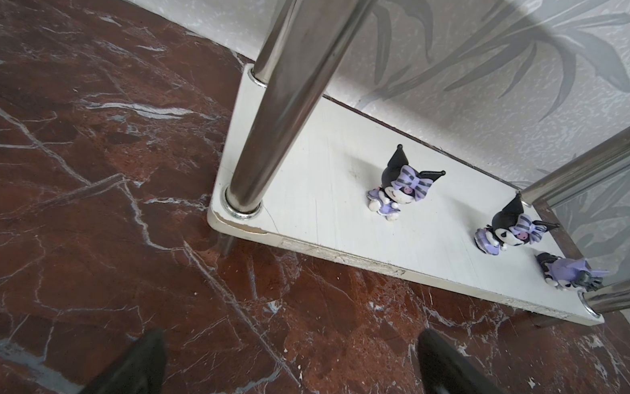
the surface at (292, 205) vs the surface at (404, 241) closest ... The surface at (292, 205)
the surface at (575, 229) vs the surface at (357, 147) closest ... The surface at (357, 147)
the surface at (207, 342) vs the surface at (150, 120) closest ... The surface at (207, 342)
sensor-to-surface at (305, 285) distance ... 25.9 cm
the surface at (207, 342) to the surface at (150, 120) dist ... 21.2 cm
